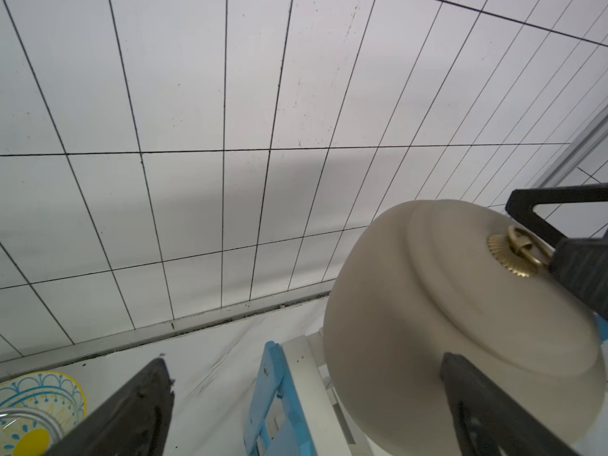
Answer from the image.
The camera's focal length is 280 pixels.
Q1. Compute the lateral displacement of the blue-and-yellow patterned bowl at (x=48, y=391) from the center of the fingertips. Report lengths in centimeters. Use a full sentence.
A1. In the left-right direction, the blue-and-yellow patterned bowl at (x=48, y=391) is displaced from the claw by 30.3 cm to the left.

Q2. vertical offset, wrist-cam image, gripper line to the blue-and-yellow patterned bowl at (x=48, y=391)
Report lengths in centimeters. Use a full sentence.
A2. The up/down move of the end effector in its own frame that lines it up with the blue-and-yellow patterned bowl at (x=48, y=391) is 24.1 cm down.

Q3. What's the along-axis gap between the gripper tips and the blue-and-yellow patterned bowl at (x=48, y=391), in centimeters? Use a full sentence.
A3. Along where the gripper points, the separation between its tips and the blue-and-yellow patterned bowl at (x=48, y=391) is 14.1 cm.

